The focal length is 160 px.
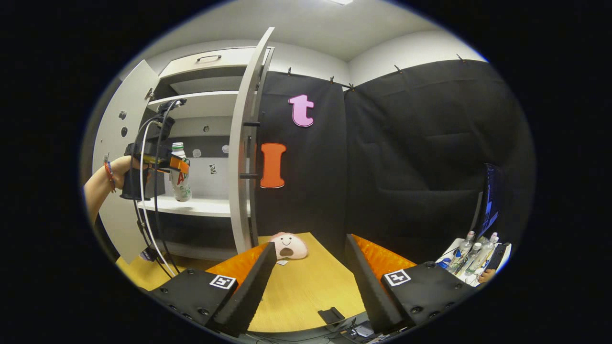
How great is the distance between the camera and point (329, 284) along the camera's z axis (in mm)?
471

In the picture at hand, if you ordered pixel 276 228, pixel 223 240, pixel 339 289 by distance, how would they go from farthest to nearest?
pixel 276 228 → pixel 223 240 → pixel 339 289

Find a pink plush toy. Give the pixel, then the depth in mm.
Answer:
(288, 245), 670 mm

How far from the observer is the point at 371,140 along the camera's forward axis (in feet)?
3.389

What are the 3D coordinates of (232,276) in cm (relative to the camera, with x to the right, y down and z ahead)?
(-5.0, 7.8, 7.3)

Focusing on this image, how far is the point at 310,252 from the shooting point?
2.528 feet

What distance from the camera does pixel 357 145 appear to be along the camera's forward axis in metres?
1.119

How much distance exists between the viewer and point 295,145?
1.020 metres

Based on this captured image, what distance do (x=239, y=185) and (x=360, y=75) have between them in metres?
2.265

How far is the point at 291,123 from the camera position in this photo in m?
1.006

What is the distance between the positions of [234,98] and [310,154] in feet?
2.226

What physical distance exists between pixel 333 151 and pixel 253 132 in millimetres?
765

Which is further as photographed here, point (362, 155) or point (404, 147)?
point (362, 155)

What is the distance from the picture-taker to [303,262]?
26.04 inches

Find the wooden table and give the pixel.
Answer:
(306,292)

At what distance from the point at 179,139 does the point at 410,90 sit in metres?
1.420

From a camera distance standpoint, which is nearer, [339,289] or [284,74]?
[339,289]

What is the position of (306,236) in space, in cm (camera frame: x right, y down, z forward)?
(-0.3, 48.7, 100.7)

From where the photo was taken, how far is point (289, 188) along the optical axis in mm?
1018

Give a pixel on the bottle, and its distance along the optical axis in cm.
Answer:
(181, 187), 34.1 cm
